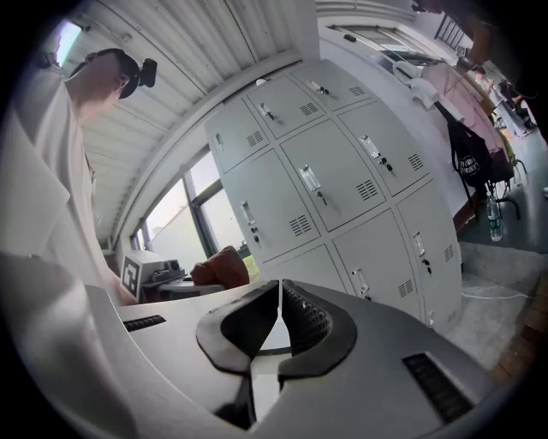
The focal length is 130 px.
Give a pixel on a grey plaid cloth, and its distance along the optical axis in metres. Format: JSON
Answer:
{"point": null, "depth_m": null}
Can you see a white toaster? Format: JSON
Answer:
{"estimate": false}
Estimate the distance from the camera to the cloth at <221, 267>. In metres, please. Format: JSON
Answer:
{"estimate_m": 0.150}
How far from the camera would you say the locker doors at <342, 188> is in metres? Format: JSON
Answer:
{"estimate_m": 0.444}
